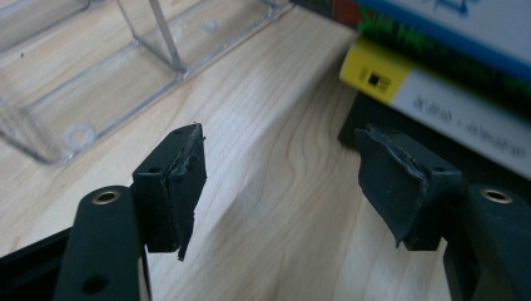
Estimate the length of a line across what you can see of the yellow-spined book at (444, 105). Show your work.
Real span ≈ 1.5 cm
Endpoints: (433, 128), (455, 83)
Span in pixels = sqrt((455 - 433)^2 + (128 - 83)^2) = 50 px
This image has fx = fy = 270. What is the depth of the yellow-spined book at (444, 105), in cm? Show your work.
Distance = focal length * real span / span in pixels = 270 * 1.5 / 50 = 8.1 cm
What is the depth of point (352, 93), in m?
0.151
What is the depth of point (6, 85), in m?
0.156
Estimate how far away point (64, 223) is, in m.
0.118
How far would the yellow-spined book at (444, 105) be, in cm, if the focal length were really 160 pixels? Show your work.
Distance = focal length * real span / span in pixels = 160 * 1.5 / 50 = 4.8 cm
